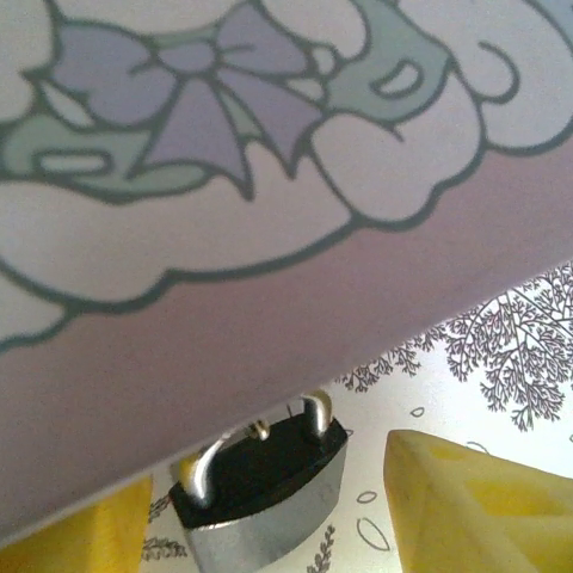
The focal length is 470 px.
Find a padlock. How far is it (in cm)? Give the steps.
Pixel: (262, 490)
Edges: (185, 534), (347, 448)
Apparent size = sqrt((347 - 185)^2 + (534 - 448)^2) = 183 px
Physical size: about 3.7 cm
Depth = focal length * physical size / apparent size = 470 * 3.7 / 183 = 9.5 cm
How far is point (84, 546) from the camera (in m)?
0.060
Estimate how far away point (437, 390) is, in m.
0.119
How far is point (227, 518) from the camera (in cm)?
8.3
